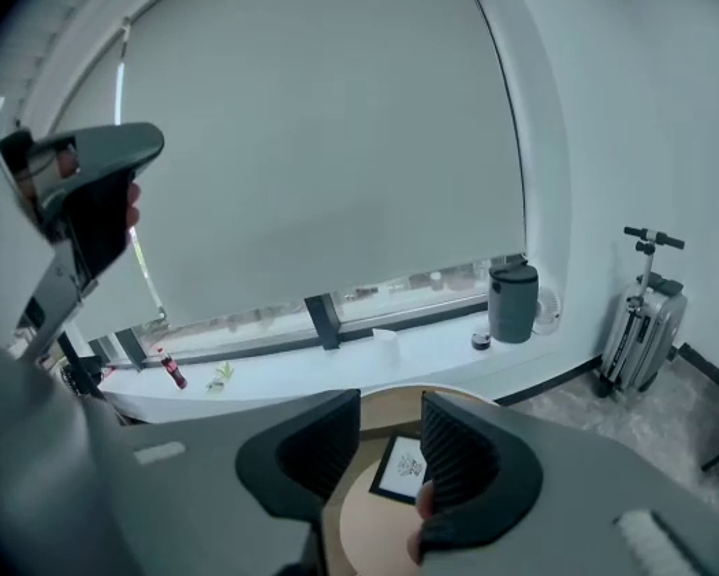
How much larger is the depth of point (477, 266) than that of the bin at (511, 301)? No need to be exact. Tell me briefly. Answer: Point (477, 266) is 37cm farther back.
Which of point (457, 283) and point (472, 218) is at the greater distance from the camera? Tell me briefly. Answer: I think point (457, 283).
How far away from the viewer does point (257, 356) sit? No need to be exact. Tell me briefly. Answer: I'd say 102cm.
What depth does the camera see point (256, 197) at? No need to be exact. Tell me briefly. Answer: Roughly 65cm from the viewpoint.
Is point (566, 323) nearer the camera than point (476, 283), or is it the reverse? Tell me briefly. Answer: Point (566, 323), by the look of it.
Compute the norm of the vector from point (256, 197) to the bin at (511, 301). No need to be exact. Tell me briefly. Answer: About 93cm.
